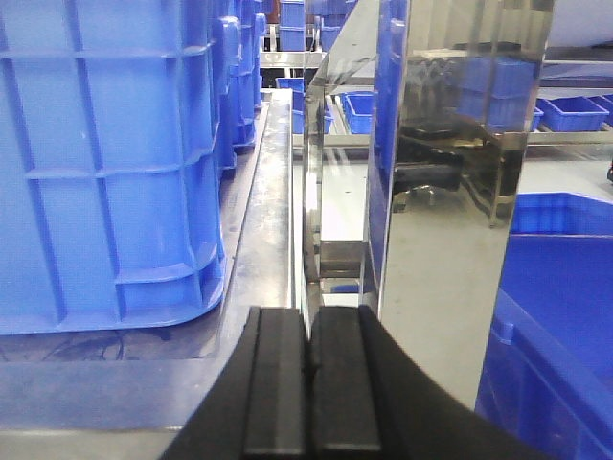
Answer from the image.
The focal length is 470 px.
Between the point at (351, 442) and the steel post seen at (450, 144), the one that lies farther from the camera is the steel post seen at (450, 144).
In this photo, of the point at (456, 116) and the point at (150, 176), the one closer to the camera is the point at (456, 116).
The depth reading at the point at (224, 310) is 24.5 centimetres.
